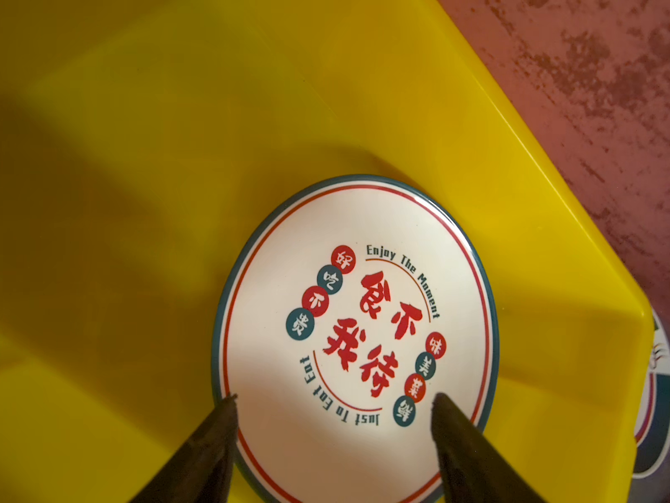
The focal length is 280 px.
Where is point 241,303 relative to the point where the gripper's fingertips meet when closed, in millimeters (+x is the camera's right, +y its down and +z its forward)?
(-50, -24, 59)

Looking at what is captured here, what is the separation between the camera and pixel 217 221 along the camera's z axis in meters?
0.174

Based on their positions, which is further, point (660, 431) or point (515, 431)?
point (660, 431)

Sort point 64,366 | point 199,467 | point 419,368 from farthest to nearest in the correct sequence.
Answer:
1. point 419,368
2. point 64,366
3. point 199,467

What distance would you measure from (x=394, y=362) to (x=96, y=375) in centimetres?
17.2

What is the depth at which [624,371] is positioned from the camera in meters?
0.167

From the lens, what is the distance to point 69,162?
148 mm

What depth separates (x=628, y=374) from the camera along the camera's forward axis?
0.165 meters

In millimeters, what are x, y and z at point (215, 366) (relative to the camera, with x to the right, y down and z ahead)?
(-60, 54, 143)

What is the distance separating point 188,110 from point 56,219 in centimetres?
8.9

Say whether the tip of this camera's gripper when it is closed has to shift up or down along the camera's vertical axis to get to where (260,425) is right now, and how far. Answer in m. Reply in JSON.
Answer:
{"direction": "down", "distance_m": 0.037}

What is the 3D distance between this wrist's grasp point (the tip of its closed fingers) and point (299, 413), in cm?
8.6

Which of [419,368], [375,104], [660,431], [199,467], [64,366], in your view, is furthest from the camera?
[660,431]

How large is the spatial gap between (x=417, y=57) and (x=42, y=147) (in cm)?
19.9

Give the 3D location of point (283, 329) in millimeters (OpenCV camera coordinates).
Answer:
(-31, 43, 168)

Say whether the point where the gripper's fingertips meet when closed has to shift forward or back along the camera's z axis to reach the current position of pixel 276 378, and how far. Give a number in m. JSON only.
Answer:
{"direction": "forward", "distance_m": 0.070}

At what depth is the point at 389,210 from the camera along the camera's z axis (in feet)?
0.653

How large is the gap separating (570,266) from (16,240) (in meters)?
0.312

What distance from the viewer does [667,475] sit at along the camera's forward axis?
347 mm

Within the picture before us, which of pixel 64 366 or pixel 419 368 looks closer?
pixel 64 366

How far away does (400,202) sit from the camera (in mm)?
200

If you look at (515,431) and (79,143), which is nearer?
(79,143)

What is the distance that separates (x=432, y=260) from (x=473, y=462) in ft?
0.506

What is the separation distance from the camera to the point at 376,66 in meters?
0.164

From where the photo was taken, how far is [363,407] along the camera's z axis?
7.30 inches

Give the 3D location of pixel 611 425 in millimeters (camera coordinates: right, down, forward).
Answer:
(153, 90, 156)

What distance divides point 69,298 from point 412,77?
210 millimetres
